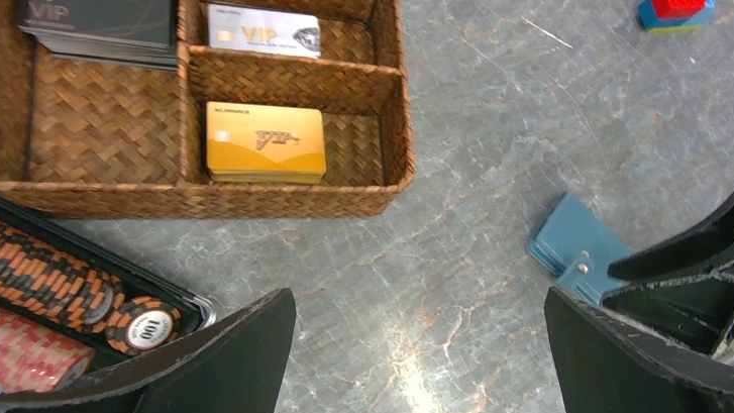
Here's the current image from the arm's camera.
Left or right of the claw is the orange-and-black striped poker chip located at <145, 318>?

Left

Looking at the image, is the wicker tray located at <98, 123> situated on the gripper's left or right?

Left

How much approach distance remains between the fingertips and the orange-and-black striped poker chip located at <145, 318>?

6.3 centimeters

